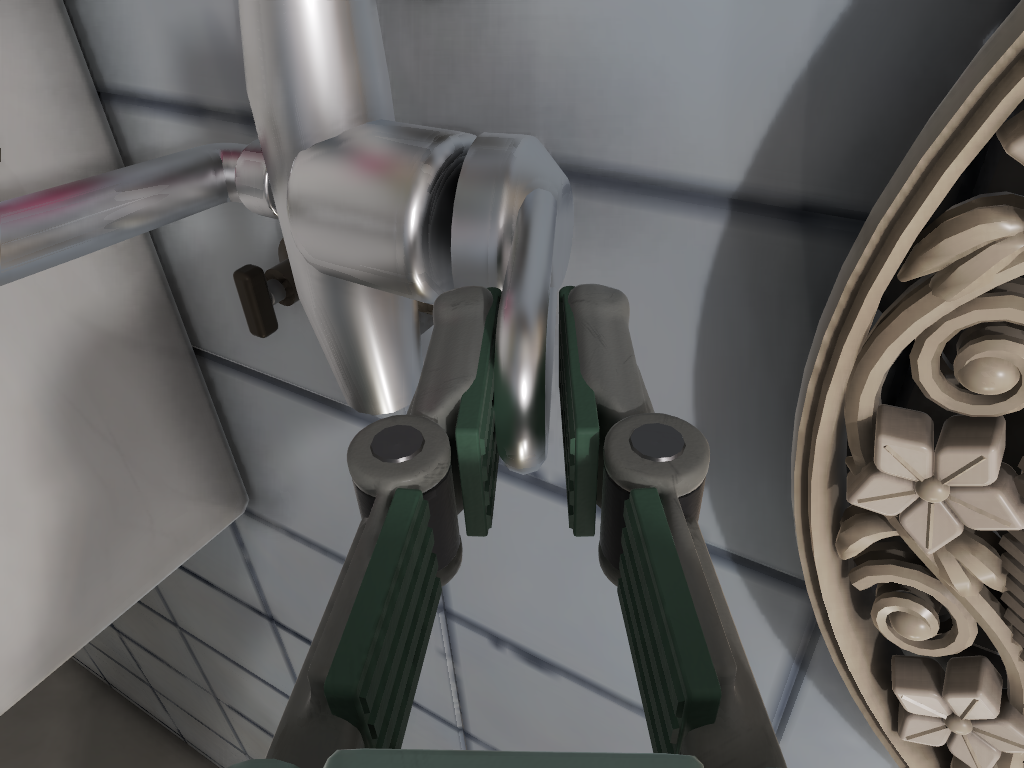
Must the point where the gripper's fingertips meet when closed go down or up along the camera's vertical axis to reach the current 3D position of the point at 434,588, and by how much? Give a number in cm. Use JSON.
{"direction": "down", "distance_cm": 3.2}

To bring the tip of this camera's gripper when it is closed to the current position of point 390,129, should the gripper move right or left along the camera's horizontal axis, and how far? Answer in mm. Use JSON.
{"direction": "left", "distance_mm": 35}

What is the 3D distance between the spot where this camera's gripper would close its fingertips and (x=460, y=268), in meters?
0.046

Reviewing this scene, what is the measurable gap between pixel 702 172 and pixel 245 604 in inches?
23.13

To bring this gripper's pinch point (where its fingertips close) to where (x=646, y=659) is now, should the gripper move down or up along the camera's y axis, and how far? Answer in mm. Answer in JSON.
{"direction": "down", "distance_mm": 36}

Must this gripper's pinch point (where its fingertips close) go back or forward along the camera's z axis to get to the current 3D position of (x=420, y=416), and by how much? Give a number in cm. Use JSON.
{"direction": "back", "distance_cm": 2.8}

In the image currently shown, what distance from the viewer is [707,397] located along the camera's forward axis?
0.844 feet

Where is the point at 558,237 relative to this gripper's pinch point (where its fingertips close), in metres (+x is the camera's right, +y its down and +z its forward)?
(0.008, -0.036, 0.042)

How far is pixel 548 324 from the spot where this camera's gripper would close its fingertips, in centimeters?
3.6

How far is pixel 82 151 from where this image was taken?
338 mm

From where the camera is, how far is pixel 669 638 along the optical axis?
0.259 feet

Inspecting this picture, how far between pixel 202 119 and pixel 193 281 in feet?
0.345

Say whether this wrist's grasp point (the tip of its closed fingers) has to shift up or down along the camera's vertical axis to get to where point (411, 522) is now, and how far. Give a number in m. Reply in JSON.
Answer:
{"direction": "down", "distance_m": 0.019}

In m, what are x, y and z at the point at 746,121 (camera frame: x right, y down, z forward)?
(0.066, -0.073, 0.200)

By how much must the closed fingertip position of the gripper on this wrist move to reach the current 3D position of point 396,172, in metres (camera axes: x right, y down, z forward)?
(-0.032, -0.051, 0.040)

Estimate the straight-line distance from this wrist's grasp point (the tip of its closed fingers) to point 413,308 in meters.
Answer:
0.110

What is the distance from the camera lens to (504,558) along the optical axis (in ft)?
1.258

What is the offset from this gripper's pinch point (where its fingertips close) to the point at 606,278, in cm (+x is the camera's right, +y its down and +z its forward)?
(3.0, -3.6, 11.6)

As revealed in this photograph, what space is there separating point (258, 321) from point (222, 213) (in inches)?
3.05

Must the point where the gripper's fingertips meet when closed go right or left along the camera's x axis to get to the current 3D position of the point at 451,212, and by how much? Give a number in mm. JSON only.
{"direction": "left", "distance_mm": 19}
